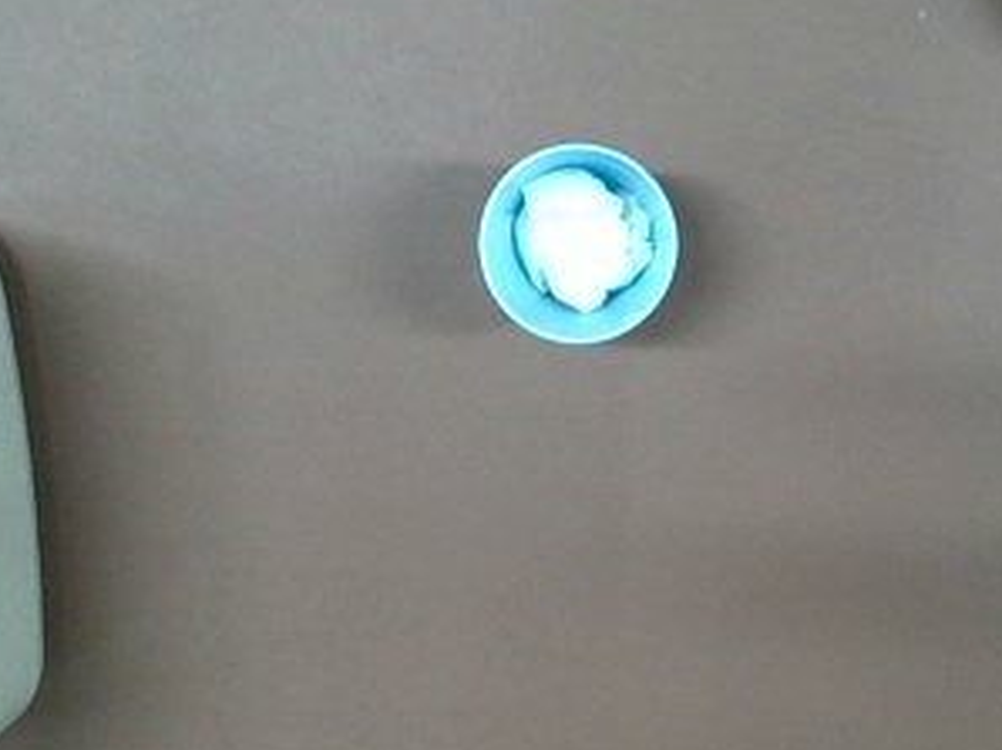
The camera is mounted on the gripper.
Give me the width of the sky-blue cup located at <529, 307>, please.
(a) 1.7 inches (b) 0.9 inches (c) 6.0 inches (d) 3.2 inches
(d)
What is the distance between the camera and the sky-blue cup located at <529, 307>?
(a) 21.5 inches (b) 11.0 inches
(a)
